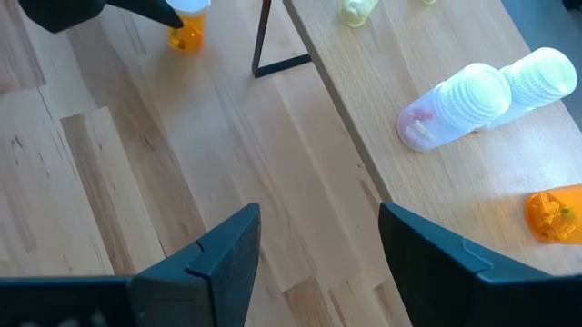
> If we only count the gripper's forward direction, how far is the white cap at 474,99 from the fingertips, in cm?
approx. 5.9 cm
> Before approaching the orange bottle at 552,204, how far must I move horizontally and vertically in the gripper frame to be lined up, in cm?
right: 17.4 cm, down: 4.6 cm
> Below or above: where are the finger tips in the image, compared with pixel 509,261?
above
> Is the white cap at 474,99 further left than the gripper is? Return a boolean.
false
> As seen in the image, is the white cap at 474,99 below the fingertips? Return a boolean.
false
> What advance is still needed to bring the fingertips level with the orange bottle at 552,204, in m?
approx. 0.091 m
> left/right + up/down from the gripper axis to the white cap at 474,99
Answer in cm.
right: 8.2 cm, up: 3.3 cm
